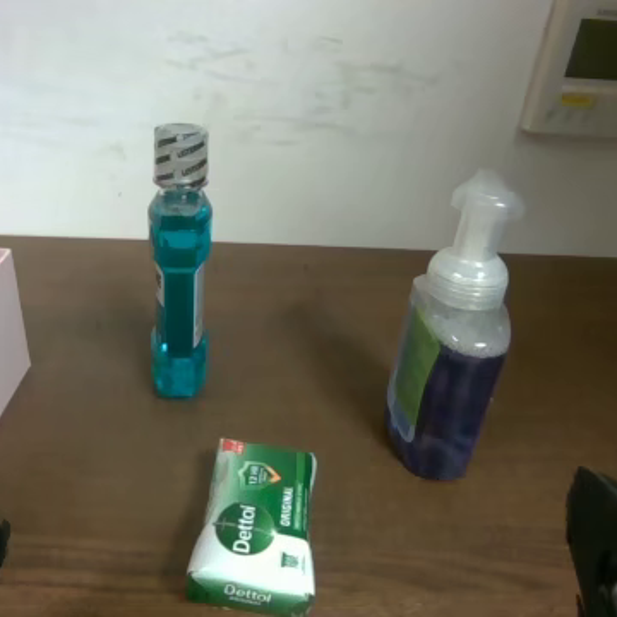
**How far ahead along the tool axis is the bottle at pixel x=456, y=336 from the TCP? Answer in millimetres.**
~190 mm

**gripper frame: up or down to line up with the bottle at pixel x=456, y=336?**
down

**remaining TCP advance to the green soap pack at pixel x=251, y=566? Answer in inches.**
~4.0 in

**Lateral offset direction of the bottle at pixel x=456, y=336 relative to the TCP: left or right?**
right

